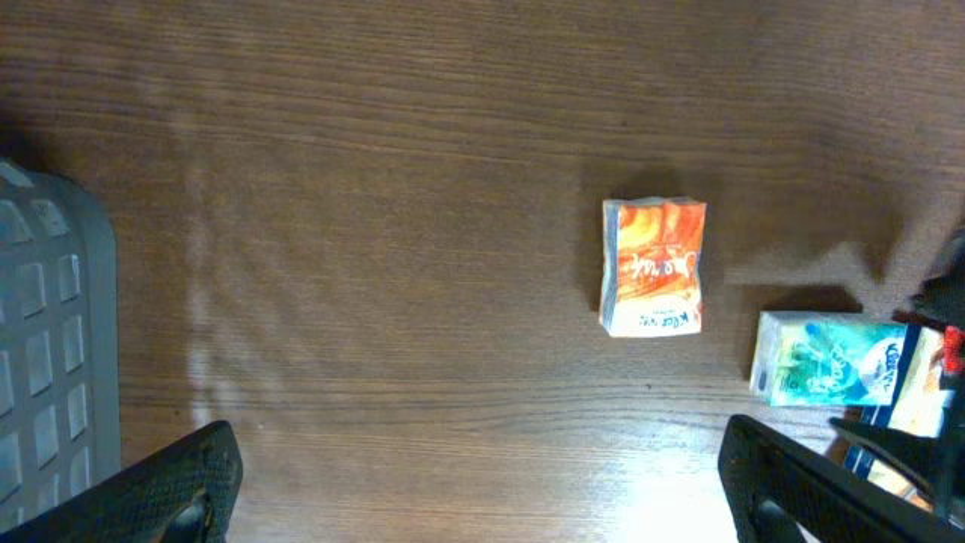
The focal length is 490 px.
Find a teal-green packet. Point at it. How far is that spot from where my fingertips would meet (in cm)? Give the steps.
Where the fingertips would meet: pixel (478, 445), depth ≈ 9.5 cm
Teal-green packet: pixel (825, 353), depth ≈ 27.8 cm
Forward = object depth − fingertip depth = 27.8 − 9.5 = 18.3 cm
Right of the fingertips ≈ 19.7 cm
Down from the fingertips ≈ 1.3 cm
Distance = √(forward² + right² + down²) = √(18.3² + 19.7² + 1.3²) = 26.9 cm
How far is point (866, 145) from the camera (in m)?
0.284
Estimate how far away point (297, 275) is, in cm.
28.9
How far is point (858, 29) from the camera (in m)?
0.270
